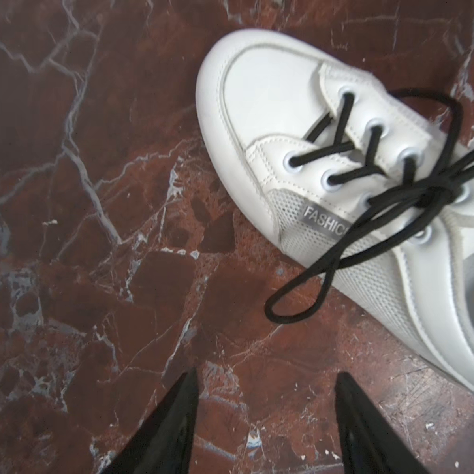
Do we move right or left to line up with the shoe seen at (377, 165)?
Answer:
Right.
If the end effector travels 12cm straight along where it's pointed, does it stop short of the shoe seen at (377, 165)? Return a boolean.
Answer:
False
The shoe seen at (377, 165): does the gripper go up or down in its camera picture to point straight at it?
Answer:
Up.
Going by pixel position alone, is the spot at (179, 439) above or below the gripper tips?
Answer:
Below.
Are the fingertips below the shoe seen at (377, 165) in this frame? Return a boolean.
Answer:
True.
